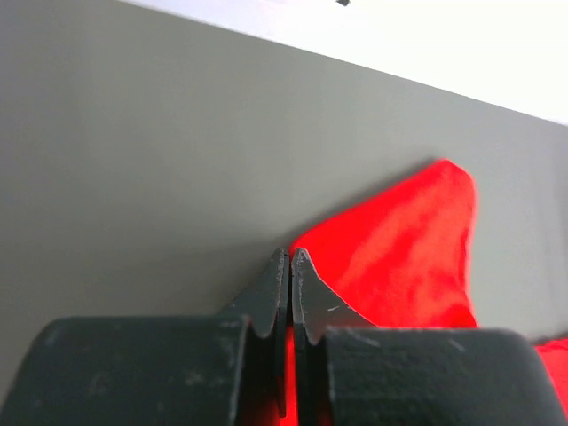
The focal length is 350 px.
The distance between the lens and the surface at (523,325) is 28.4 cm.
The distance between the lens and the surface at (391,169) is 20.8 cm.
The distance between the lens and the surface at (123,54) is 12.8 cm.
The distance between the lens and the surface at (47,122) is 11.2 cm.
